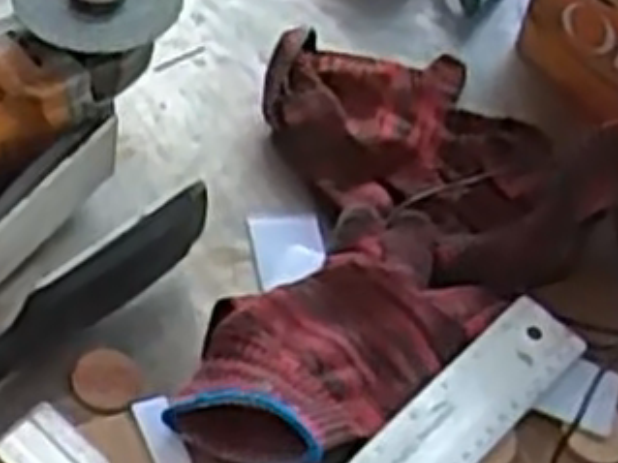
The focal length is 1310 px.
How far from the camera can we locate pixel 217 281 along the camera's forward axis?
0.68m

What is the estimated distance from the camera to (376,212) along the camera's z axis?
0.70m

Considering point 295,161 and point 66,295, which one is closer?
point 66,295

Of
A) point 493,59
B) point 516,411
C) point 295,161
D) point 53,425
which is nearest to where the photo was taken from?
point 53,425

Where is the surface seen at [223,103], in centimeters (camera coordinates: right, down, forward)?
(-5.0, -7.5, 77.1)

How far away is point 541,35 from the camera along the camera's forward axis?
2.739 ft

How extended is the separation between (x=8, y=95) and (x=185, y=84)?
15.0 cm

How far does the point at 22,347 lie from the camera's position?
0.60m

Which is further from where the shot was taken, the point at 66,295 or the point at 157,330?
the point at 157,330

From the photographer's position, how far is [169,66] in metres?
0.77

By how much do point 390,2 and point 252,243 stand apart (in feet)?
0.79

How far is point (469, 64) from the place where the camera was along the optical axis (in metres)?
0.86

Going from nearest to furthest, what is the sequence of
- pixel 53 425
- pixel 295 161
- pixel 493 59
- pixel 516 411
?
pixel 53 425 → pixel 516 411 → pixel 295 161 → pixel 493 59

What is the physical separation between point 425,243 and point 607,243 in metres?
0.10

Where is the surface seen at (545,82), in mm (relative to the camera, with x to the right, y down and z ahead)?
(146, -94, 848)

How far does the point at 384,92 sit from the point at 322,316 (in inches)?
7.33

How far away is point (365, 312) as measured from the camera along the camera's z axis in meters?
0.65

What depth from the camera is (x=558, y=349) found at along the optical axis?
66.5 centimetres

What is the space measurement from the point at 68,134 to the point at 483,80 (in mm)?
310

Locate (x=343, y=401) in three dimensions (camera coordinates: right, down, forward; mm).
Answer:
(15, 79, 614)

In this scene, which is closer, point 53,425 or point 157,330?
point 53,425

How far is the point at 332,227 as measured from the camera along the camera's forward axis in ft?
2.28
